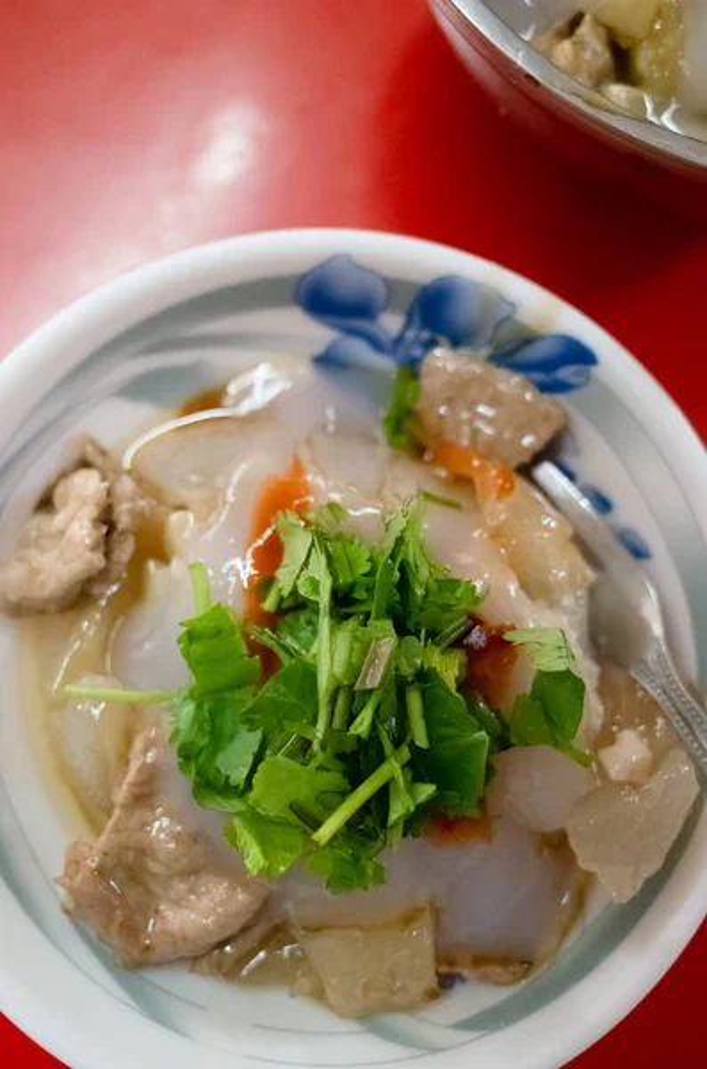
Exceeds 6in in width: the cilantro garnish seen at x=349, y=701? True or false?
False

Hey, how wide's the sliced pork meat seen at x=155, y=875?
1.3in

What's the real length of the sliced pork meat seen at x=155, y=875, longest dimension?
1.8in

Give me a length estimate for the cilantro leaf seen at x=451, y=749.
1.1in

what is distance of the cilantro leaf seen at x=451, y=749 to the camera
11.7in

